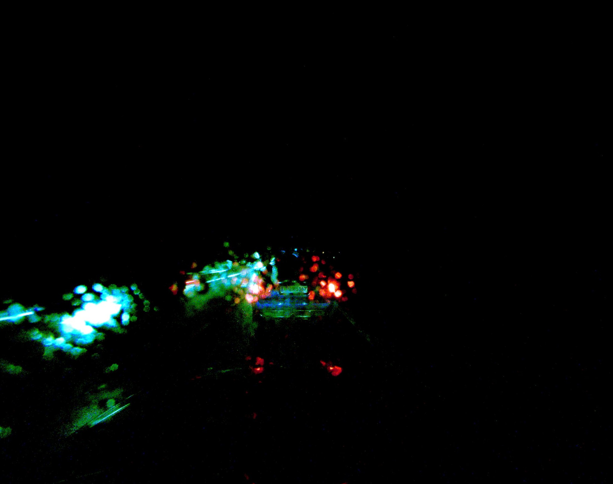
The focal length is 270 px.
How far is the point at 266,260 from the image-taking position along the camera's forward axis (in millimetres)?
5475

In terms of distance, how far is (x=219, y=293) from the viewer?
11.8 meters

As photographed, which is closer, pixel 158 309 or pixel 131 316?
pixel 131 316

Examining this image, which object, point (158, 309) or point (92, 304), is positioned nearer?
point (92, 304)

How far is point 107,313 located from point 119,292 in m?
0.45

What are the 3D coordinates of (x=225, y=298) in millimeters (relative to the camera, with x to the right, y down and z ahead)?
(-3168, 2166, 10296)

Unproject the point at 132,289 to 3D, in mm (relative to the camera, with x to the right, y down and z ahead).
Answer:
(-3519, 934, 5250)

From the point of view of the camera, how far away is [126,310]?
5009 mm

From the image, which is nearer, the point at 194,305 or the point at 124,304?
the point at 124,304

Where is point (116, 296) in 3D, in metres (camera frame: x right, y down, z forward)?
(-3.64, 1.03, 4.93)

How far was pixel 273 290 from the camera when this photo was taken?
17.5ft

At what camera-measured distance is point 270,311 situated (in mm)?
5256

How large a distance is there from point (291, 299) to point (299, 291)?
0.73ft

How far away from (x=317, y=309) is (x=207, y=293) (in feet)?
20.7

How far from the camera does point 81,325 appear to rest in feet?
15.2

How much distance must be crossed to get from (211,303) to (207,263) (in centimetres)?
4114

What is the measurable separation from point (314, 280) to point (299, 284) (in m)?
0.31

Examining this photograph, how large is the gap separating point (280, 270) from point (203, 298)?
5520mm

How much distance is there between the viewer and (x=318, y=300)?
17.6ft

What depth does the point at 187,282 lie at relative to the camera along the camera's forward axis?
7.54 metres

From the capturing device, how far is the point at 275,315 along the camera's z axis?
5.32m

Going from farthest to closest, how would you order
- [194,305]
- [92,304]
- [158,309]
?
1. [194,305]
2. [158,309]
3. [92,304]

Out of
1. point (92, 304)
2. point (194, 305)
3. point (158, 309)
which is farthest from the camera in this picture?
point (194, 305)
